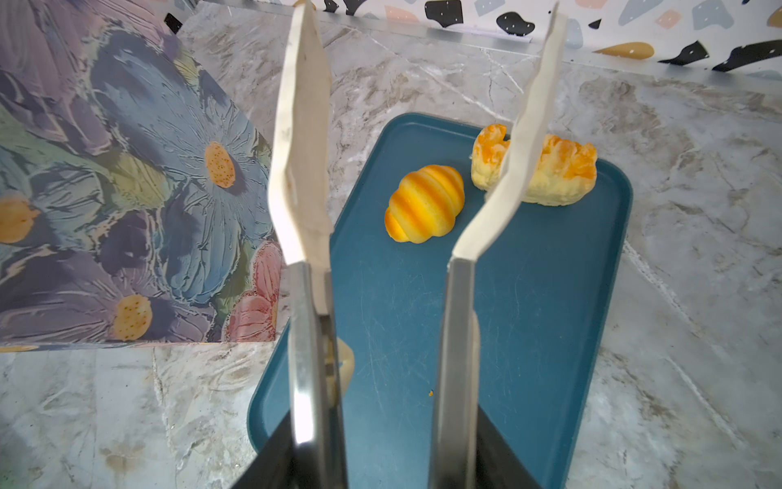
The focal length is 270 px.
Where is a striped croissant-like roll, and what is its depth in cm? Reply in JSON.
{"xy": [427, 199], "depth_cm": 26.1}
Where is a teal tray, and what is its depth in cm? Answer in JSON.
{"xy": [547, 270], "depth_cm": 26.4}
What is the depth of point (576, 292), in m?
0.254
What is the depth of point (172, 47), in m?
0.203
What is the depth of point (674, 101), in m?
0.294
